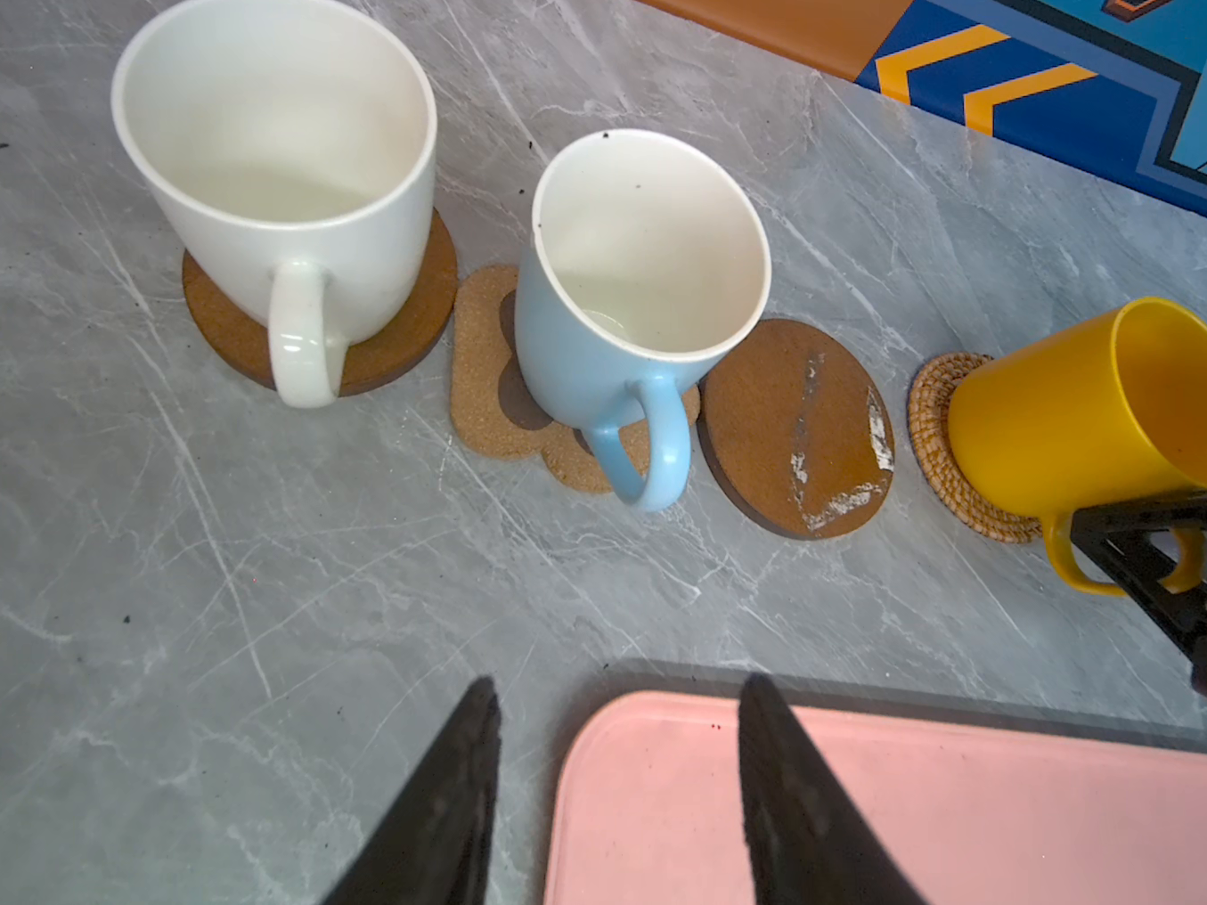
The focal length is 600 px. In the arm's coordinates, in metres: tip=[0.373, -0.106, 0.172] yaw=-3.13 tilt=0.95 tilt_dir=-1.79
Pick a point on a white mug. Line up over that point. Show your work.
White mug: at (272, 101)
Spot straight below the gripper: (488, 698)
Offset right in the picture ≈ -0.099 m
Offset up in the picture ≈ 0.173 m
Picture right, in the arm's axes = (cos(yaw), sin(yaw)) = (cos(-3.13), sin(-3.13)) = (-1.000, -0.012)
Picture up, in the arm's axes = (-sin(yaw), cos(yaw)) = (0.012, -1.000)
Move = offset right * picture right + offset up * picture up = -0.099 * (-1.000, -0.012) + 0.173 * (0.012, -1.000) = (0.101, -0.172) m
New position = tip + move = (0.373, -0.106) + (0.101, -0.172) = (0.474, -0.278) m
Length of the move = sqrt(0.101^2 + (-0.172)^2) = 0.199 m
Lined up before moving (within 0.02 m)? 0.199 >= 0.02, so no
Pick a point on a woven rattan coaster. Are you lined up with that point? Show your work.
Woven rattan coaster: at (942, 371)
Spot straight below the gripper: (488, 698)
Offset right in the picture ≈ 0.252 m
Offset up in the picture ≈ 0.160 m
Picture right, in the arm's axes = (cos(yaw), sin(yaw)) = (cos(-3.13), sin(-3.13)) = (-1.000, -0.012)
Picture up, in the arm's axes = (-sin(yaw), cos(yaw)) = (0.012, -1.000)
Move = offset right * picture right + offset up * picture up = 0.252 * (-1.000, -0.012) + 0.160 * (0.012, -1.000) = (-0.250, -0.163) m
New position = tip + move = (0.373, -0.106) + (-0.250, -0.163) = (0.123, -0.269) m
Length of the move = sqrt((-0.250)^2 + (-0.163)^2) = 0.298 m
Lined up (within 0.02 m)? 0.298 >= 0.02, so no
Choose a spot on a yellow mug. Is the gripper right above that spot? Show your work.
Yellow mug: at (1115, 412)
Spot straight below the gripper: (488, 698)
Offset right in the picture ≈ 0.238 m
Offset up in the picture ≈ 0.099 m
Picture right, in the arm's axes = (cos(yaw), sin(yaw)) = (cos(-3.13), sin(-3.13)) = (-1.000, -0.012)
Picture up, in the arm's axes = (-sin(yaw), cos(yaw)) = (0.012, -1.000)
Move = offset right * picture right + offset up * picture up = 0.238 * (-1.000, -0.012) + 0.099 * (0.012, -1.000) = (-0.237, -0.102) m
New position = tip + move = (0.373, -0.106) + (-0.237, -0.102) = (0.136, -0.208) m
Length of the move = sqrt((-0.237)^2 + (-0.102)^2) = 0.258 m
Lined up (within 0.02 m)? 0.258 >= 0.02, so no
